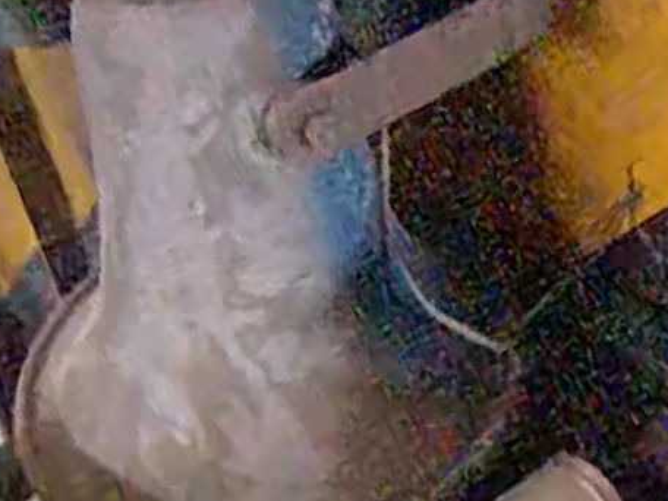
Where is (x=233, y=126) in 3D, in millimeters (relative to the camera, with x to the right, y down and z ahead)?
(-45, -56, 522)

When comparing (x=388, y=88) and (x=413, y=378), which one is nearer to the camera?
(x=388, y=88)

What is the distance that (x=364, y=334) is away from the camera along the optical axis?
609 millimetres

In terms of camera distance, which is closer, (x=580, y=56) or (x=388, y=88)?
(x=388, y=88)

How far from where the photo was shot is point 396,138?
1.830 feet

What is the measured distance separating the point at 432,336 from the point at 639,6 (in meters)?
0.203

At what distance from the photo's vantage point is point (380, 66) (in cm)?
52.8

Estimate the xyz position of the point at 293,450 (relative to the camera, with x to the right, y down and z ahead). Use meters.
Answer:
(-0.022, 0.108, 0.623)

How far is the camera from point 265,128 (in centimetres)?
52.1

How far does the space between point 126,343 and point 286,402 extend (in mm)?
94

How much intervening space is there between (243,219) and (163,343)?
10.1cm

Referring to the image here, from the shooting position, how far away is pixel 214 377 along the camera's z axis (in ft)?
2.033

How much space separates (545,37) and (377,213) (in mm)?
131

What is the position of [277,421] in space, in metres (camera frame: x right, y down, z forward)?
(-0.030, 0.092, 0.621)

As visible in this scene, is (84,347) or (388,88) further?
(84,347)

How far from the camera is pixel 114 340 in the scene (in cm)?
63.8

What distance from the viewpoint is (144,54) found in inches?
21.49

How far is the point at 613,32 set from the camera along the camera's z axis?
599mm

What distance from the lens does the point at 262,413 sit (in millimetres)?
620

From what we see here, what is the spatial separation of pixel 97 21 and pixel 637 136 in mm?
297

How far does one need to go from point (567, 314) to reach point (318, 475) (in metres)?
0.161
